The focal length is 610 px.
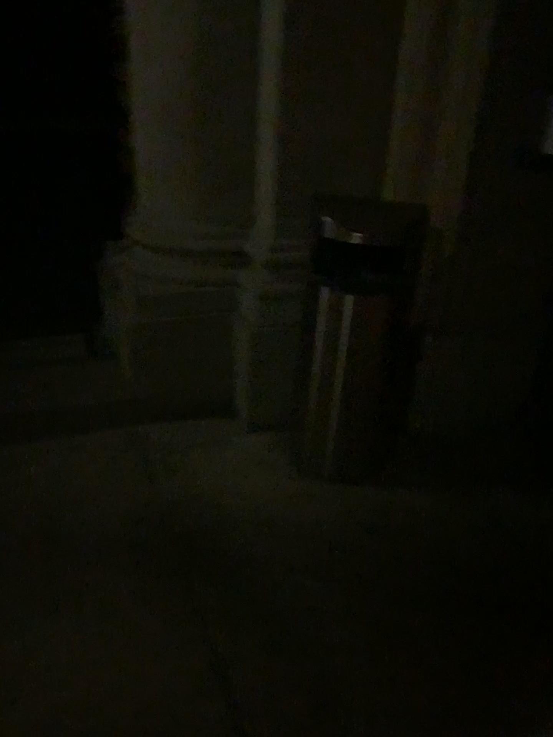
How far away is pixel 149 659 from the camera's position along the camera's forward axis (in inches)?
65.1

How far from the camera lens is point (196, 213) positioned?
2.54 m

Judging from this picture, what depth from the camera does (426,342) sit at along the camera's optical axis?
2.60 m

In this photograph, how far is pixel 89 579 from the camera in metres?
1.89

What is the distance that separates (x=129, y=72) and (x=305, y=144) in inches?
28.5

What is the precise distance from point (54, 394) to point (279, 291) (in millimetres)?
1061

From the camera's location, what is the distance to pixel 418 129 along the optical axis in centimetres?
229

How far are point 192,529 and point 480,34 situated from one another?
1.95 meters

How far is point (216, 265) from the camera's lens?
261 cm

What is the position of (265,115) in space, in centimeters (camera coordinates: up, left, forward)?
(91, 4, 228)

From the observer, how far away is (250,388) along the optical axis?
2.63 metres

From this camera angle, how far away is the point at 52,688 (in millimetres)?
1565

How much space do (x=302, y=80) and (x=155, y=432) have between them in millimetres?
1515

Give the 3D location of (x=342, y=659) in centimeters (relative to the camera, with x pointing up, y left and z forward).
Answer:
(-82, -19, 169)

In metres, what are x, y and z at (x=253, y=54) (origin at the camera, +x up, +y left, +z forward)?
(1.13, 0.08, 2.27)

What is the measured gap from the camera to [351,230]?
2.01m

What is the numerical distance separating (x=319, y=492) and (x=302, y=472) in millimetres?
106

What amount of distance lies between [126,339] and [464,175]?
4.83 ft
